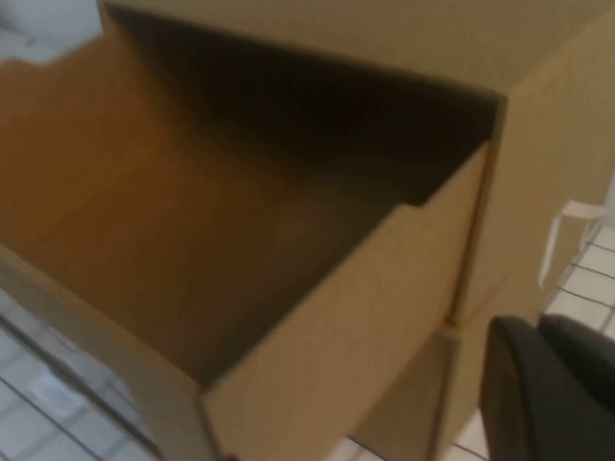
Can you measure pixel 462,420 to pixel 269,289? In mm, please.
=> approximately 173 mm
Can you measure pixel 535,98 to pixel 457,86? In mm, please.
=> approximately 44 mm
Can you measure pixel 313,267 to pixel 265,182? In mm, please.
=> approximately 90 mm
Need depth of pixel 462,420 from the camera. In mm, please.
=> approximately 443 mm
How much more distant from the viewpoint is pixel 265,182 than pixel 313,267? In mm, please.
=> approximately 61 mm
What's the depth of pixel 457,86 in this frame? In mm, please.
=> approximately 297 mm
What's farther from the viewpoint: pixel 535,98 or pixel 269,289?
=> pixel 269,289
